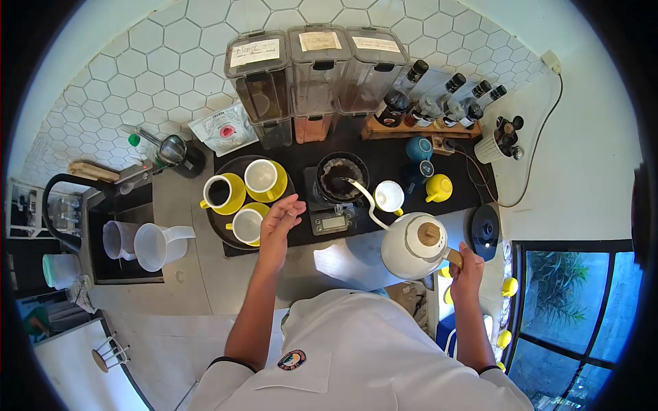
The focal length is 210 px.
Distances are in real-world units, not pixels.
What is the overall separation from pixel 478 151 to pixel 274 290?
0.87 m

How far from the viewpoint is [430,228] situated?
30.6 cm

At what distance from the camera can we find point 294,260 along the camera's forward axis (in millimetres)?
607

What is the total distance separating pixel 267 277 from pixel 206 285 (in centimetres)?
34.9

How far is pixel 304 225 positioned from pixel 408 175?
0.37 m

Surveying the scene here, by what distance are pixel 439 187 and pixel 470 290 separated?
0.40m

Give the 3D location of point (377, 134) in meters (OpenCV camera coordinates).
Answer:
(0.163, -0.261, 0.625)

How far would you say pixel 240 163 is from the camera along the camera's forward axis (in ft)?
1.69

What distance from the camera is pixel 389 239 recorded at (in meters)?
0.41

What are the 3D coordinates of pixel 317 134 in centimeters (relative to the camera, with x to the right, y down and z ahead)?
(-2.7, -24.0, 59.3)

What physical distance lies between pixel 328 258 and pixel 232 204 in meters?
0.32

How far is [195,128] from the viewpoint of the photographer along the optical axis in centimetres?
41.3

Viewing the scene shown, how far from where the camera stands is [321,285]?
60.3cm

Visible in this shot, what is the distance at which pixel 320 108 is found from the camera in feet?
1.45

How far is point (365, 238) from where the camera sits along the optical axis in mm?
633

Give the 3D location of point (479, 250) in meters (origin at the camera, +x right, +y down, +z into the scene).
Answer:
(0.585, 0.134, 0.644)

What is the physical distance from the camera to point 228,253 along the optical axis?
22.52 inches

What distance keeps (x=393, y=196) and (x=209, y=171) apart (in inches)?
22.78
